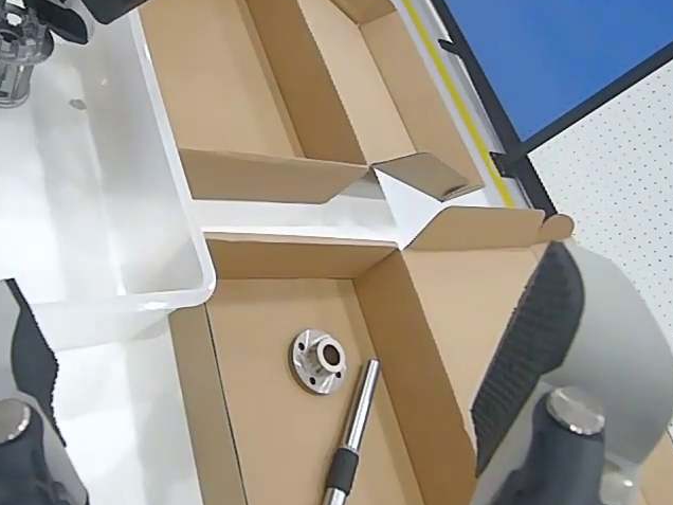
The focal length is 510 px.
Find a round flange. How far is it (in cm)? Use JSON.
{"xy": [317, 357], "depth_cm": 41.3}
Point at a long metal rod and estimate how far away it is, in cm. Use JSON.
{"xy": [345, 458], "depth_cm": 37.7}
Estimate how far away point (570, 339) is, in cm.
8.0
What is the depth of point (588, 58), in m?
2.08
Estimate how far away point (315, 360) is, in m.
0.41
